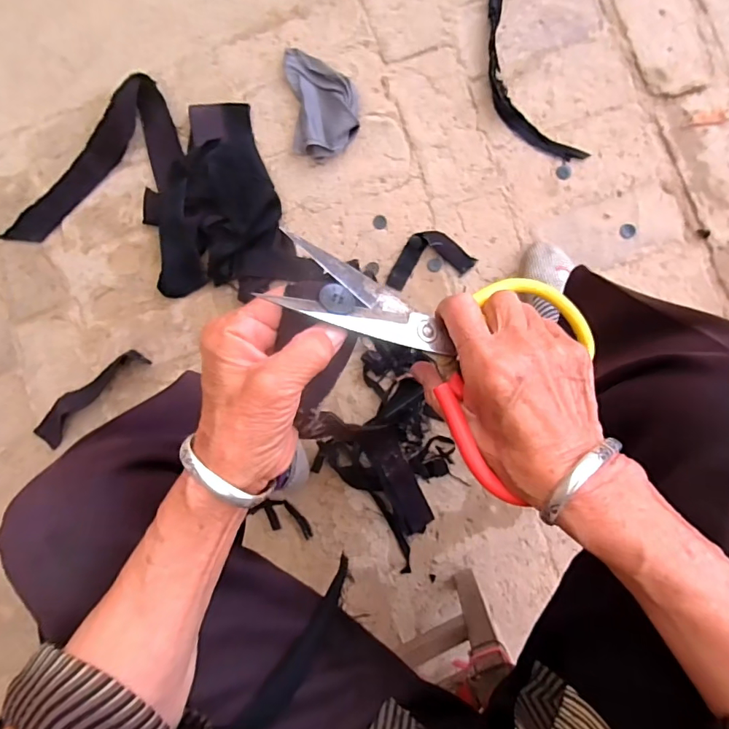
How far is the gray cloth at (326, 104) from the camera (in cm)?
75.3
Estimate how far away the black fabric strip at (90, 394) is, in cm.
78.3
